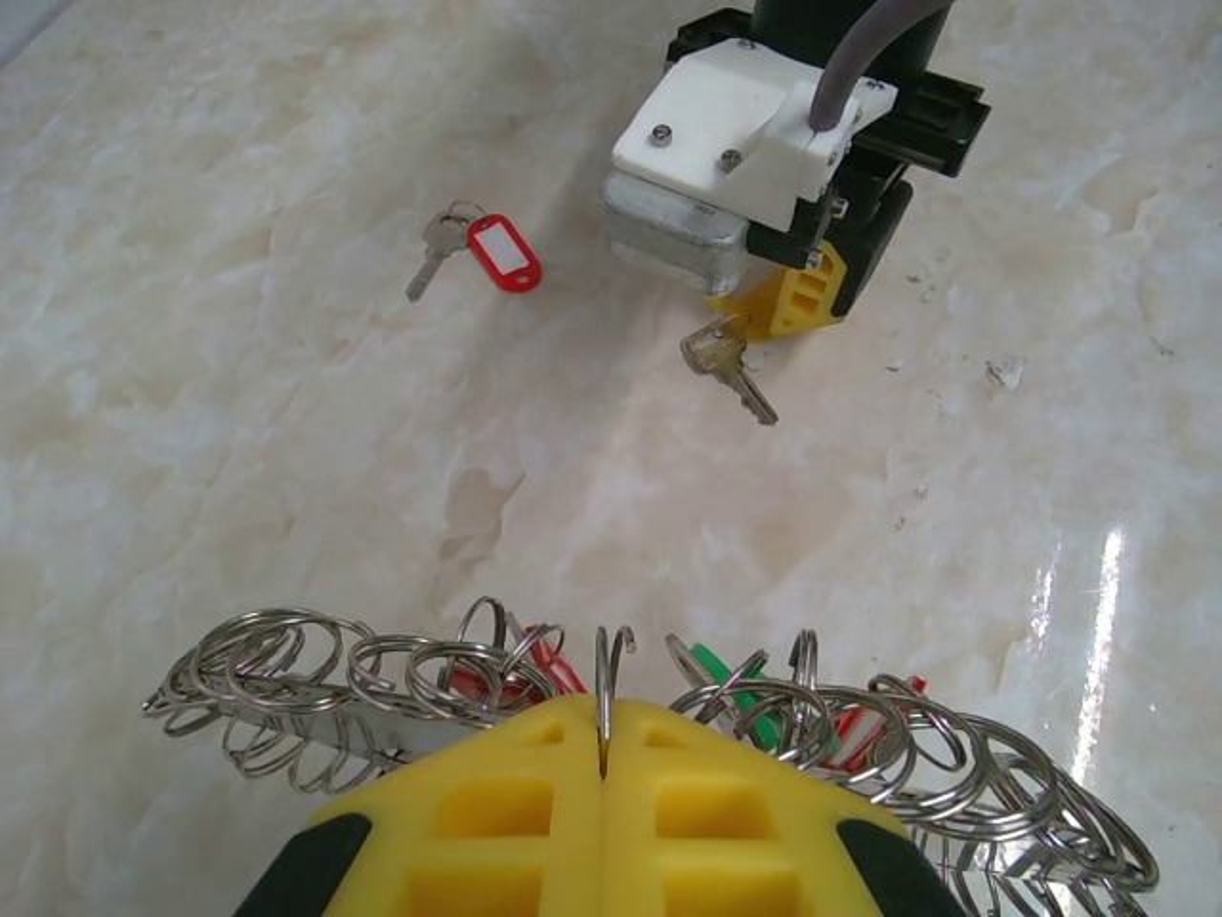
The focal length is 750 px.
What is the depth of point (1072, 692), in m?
0.241
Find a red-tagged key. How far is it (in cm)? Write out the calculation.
Pixel: (499, 243)
Endpoints: (485, 268), (522, 241)
Span in pixels = √((522 - 485)² + (268 - 241)²) = 46 px
Physical span ≈ 2.2 cm
Depth = focal length · physical span / span in pixels = 750 · 2.2 / 46 = 35.9 cm
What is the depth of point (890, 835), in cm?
6.2
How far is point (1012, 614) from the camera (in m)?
0.254
